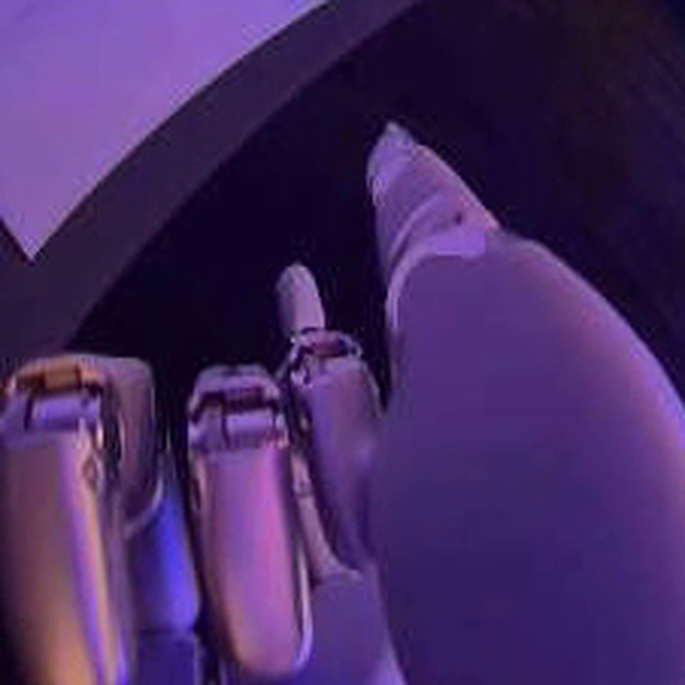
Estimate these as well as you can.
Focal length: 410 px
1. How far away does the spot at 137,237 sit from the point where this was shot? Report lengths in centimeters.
30.4 centimeters
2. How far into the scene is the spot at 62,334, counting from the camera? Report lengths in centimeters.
27.4 centimeters
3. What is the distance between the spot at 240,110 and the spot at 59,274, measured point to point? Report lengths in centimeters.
17.8 centimeters
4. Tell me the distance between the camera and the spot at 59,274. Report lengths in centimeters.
23.6 centimeters
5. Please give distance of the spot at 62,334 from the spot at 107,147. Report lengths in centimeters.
12.9 centimeters
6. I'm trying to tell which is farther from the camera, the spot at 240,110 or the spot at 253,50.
the spot at 240,110
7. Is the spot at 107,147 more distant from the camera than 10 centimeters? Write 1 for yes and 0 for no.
1
